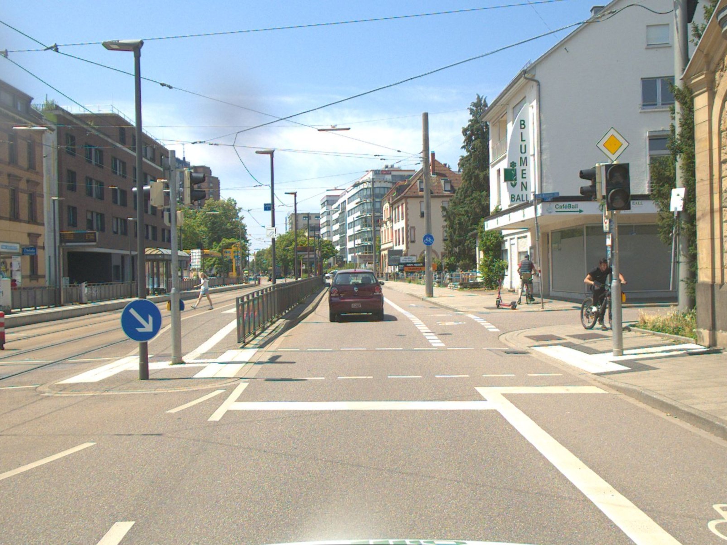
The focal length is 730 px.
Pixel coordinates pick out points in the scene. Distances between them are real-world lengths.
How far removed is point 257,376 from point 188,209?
128 inches

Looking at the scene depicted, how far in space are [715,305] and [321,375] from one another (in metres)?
6.64

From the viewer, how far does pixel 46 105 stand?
63.3m

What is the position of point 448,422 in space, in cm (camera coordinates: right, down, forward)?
(87, 146, 748)

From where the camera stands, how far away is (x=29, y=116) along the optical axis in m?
54.9

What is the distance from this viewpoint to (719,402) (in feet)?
25.9

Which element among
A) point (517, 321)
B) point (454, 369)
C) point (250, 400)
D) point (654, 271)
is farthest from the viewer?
point (654, 271)

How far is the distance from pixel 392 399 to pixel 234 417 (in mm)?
2036

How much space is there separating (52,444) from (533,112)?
3076 centimetres

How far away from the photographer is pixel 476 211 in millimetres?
63319

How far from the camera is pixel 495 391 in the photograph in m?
9.33

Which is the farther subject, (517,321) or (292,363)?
(517,321)

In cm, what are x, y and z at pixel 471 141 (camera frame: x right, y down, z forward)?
(975, -1125, 6587)

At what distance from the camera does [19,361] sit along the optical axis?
1458 cm

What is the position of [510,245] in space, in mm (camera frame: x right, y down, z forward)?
(7994, -1401, 39691)

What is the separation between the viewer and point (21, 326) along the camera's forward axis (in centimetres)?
2479

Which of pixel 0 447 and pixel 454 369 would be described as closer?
pixel 0 447

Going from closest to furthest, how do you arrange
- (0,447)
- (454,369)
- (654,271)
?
(0,447)
(454,369)
(654,271)

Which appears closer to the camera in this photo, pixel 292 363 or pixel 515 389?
pixel 515 389

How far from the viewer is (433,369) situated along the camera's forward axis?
1134cm

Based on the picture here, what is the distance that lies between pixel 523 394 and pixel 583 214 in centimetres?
1756

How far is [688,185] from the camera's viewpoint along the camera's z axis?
1430 cm

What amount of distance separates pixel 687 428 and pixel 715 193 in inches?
246
